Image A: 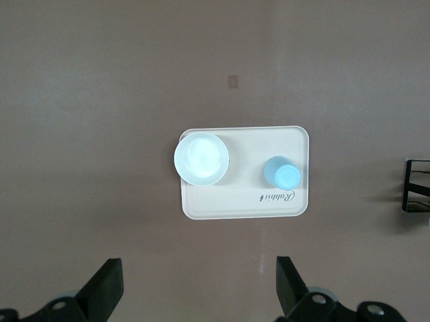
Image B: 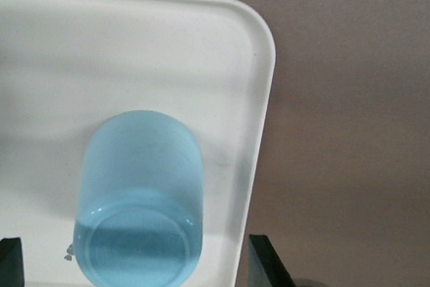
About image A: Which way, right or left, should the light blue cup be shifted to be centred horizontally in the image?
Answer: left
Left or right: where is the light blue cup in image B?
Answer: left
